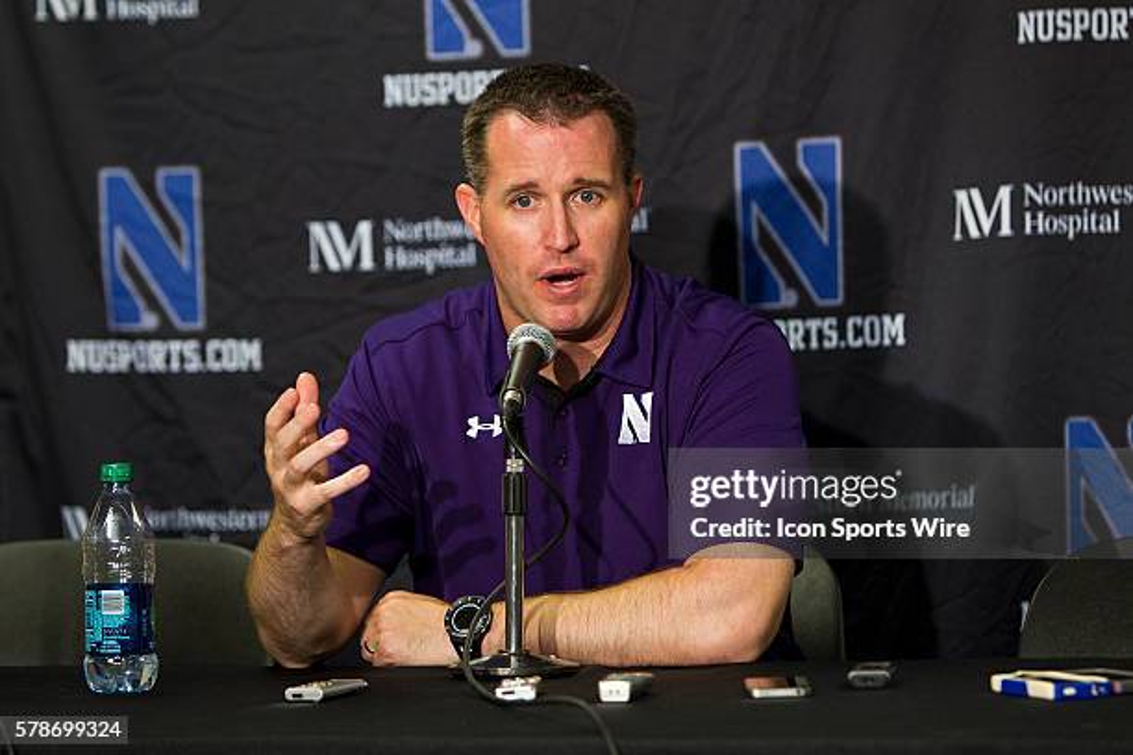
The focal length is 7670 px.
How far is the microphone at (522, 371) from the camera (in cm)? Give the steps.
Opposite edges: (525, 323), (512, 419)
Physical span across the line of sight: about 6.5 cm
Span in pixels = sqrt((525 - 512)^2 + (419 - 323)^2) = 97 px
Distance = focal length * physical span / span in pixels = 7670 * 6.5 / 97 = 514.0 cm
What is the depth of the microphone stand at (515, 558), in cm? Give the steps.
Opposite edges: (502, 400), (513, 678)
Physical span across the line of sight: about 18.4 cm
Span in pixels = sqrt((513 - 502)^2 + (678 - 400)^2) = 278 px
Distance = focal length * physical span / span in pixels = 7670 * 18.4 / 278 = 507.7 cm
